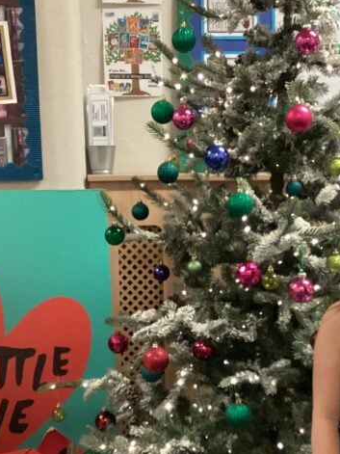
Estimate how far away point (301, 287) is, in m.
1.746
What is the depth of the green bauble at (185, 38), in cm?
180.2
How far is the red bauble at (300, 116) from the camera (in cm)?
169.9
